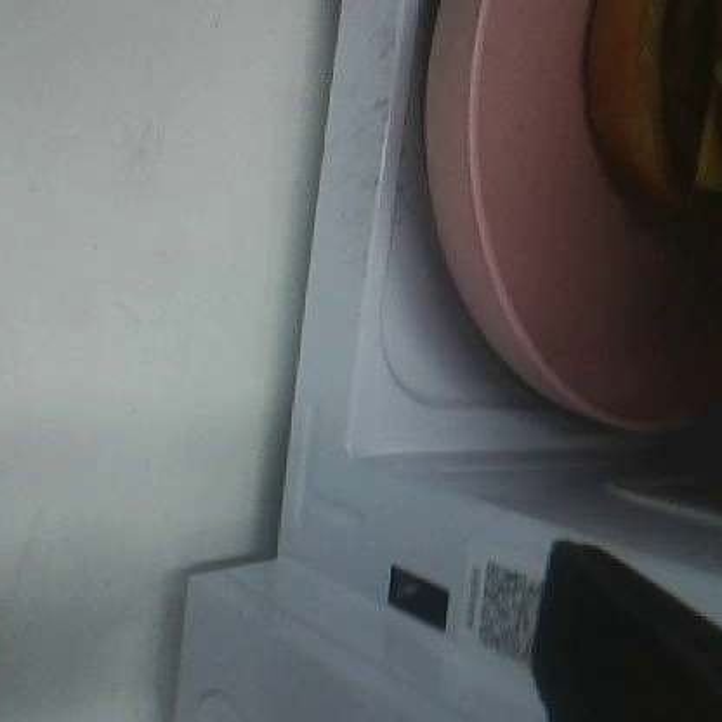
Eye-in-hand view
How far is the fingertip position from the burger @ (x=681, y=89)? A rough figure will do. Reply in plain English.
The fingertips are 23 cm from the burger @ (x=681, y=89).

